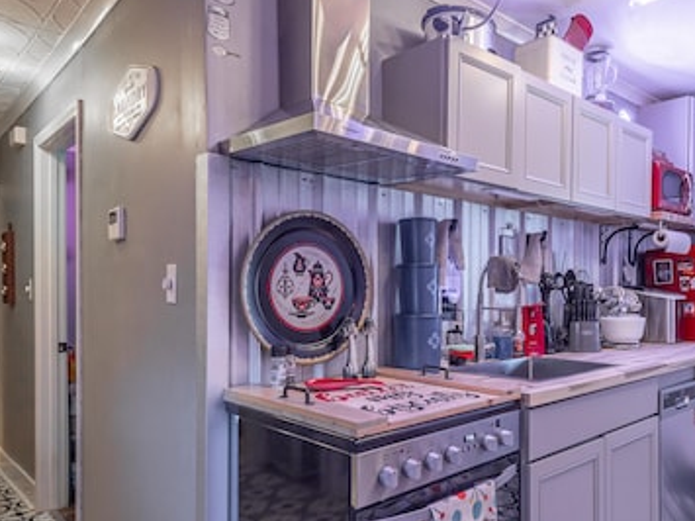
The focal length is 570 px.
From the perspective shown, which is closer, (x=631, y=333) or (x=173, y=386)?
(x=173, y=386)

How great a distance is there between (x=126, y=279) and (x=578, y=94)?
211cm

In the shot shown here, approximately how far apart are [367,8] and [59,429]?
9.66ft

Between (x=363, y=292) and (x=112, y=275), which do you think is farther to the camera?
(x=112, y=275)

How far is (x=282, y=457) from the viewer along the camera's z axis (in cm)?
149

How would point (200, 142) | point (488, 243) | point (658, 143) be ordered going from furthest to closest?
point (658, 143)
point (488, 243)
point (200, 142)

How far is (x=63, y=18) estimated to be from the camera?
283 centimetres

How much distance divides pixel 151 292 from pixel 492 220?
1.50 meters

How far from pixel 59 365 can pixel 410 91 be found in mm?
2612

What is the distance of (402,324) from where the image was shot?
2.11m

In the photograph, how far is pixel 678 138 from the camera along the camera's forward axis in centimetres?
342

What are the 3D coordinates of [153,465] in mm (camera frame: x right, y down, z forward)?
(-655, 712, 2038)

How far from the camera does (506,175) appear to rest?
2216 mm

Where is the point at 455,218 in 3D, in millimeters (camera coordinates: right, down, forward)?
(477, -180, 2444)

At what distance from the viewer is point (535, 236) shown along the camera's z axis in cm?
271

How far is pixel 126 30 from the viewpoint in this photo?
94.0 inches

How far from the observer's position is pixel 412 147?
5.42 feet

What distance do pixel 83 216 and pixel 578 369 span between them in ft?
7.54

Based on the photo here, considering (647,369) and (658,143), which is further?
(658,143)

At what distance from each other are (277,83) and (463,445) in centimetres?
126

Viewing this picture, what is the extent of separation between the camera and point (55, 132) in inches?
127

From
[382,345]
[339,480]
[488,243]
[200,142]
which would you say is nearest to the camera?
[339,480]

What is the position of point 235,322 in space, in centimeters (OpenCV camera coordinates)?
(-32, 19, 178)
